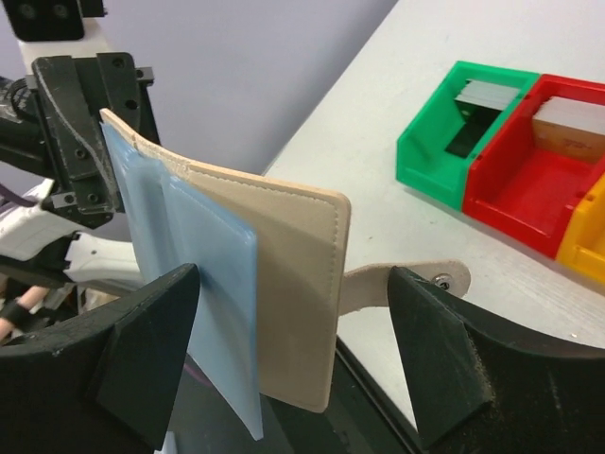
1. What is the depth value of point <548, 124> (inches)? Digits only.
16.8
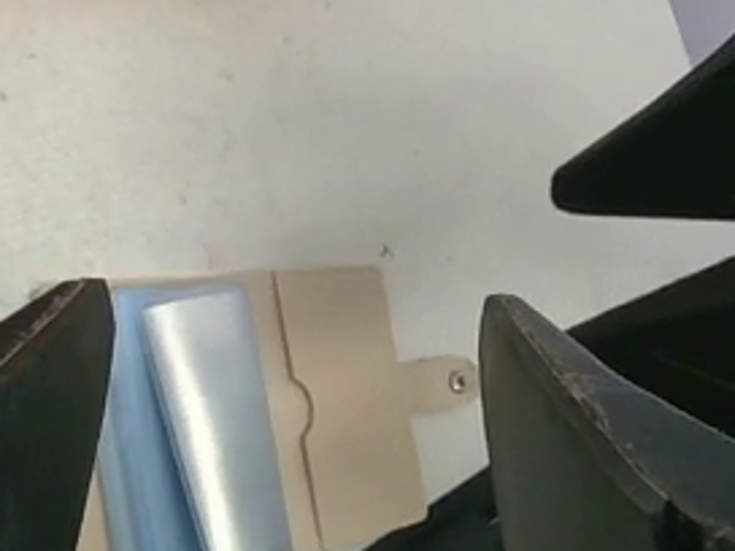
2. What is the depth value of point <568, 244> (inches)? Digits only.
23.2
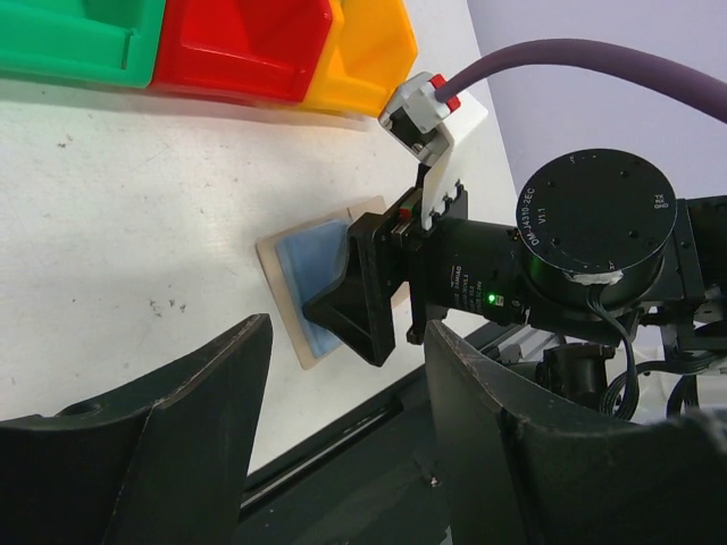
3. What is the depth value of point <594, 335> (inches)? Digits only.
8.9
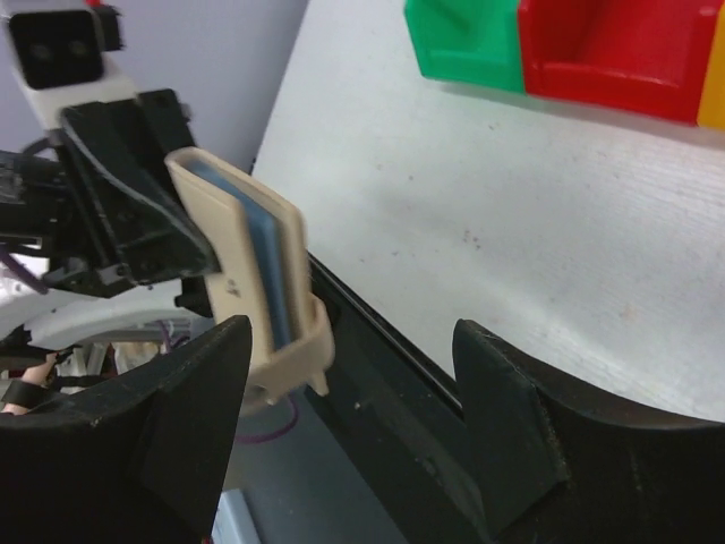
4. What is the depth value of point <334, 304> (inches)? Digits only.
21.1
